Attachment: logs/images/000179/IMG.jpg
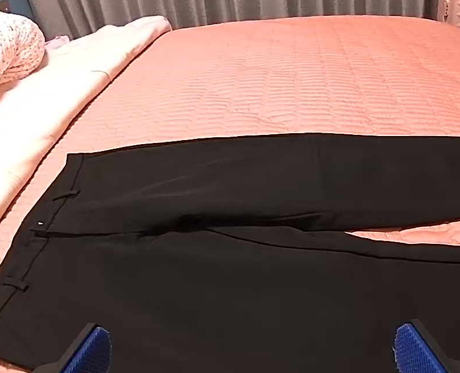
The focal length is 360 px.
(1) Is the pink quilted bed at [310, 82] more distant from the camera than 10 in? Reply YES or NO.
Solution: YES
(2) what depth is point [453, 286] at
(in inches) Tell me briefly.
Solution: About 12.3 in from the camera.
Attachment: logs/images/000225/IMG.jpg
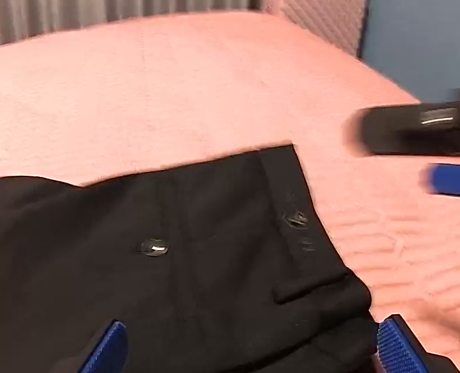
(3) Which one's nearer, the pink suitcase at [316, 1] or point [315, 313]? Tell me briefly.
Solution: Point [315, 313] is closer.
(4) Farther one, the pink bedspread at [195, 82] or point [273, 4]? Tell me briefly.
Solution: Point [273, 4] is farther.
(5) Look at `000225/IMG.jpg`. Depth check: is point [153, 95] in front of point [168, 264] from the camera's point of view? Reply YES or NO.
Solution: NO
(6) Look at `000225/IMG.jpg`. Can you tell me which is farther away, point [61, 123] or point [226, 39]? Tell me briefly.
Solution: Point [226, 39], it's more distant.
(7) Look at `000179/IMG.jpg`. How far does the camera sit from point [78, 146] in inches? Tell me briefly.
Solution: That's 27.4 in.
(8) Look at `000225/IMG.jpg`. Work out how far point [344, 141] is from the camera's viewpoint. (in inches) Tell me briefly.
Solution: It's 19.4 in away.
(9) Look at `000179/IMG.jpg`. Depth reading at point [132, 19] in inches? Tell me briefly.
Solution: I'd estimate 69.0 in.
